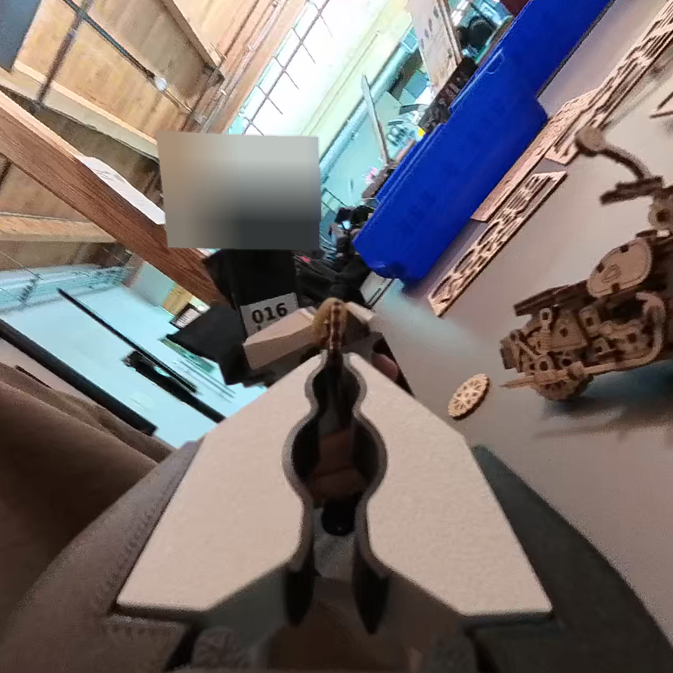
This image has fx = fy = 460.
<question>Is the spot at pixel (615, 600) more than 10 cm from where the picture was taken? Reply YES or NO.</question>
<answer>NO</answer>
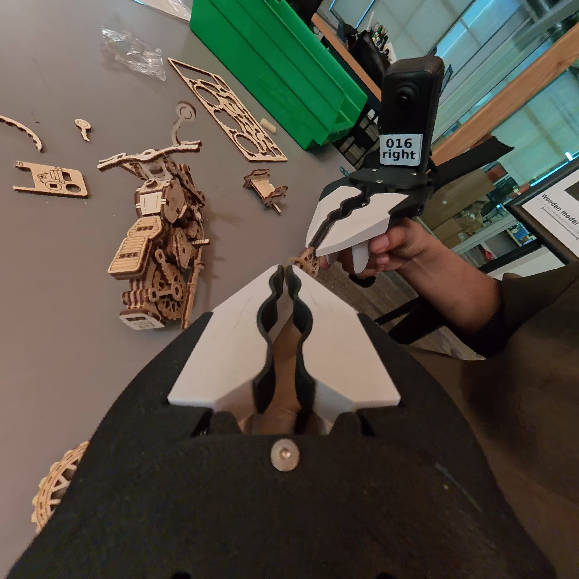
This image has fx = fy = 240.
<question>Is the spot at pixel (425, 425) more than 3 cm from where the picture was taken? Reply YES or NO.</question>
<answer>YES</answer>
